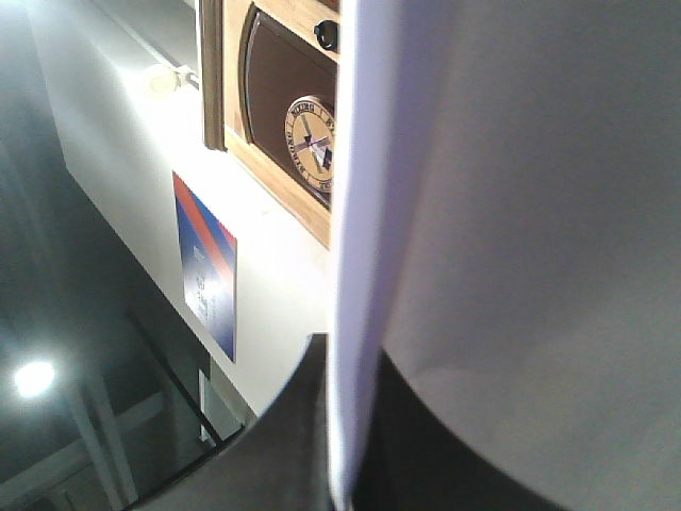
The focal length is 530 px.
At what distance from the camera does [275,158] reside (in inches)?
42.94

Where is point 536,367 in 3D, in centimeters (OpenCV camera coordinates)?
(12.2, 8.1, 32.8)

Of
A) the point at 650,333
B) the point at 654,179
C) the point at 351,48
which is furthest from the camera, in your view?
the point at 650,333

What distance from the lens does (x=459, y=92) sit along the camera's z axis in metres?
0.27

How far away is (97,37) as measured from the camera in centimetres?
167.0

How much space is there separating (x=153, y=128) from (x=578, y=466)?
1444 millimetres

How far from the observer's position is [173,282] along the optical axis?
1977 millimetres

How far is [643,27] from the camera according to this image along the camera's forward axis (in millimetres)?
308

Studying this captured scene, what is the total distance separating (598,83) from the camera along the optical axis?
29.8 centimetres

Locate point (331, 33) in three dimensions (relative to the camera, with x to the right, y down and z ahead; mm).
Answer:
(-13, -320, 824)

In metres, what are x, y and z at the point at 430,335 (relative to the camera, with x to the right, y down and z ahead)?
(0.050, 0.054, 0.290)

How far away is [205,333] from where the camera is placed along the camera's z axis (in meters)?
1.94

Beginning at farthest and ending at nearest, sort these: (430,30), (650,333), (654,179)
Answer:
1. (650,333)
2. (654,179)
3. (430,30)

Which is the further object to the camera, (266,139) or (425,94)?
(266,139)

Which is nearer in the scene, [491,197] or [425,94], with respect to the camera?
[425,94]

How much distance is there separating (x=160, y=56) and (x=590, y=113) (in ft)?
5.16

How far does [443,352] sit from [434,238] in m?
0.07

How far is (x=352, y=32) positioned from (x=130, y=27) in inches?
73.93

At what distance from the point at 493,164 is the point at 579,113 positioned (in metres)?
0.06

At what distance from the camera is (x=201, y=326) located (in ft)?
6.37

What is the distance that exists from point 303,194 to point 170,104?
0.58 meters

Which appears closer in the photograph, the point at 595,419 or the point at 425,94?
the point at 425,94

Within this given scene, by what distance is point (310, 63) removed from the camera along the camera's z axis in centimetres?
89.2
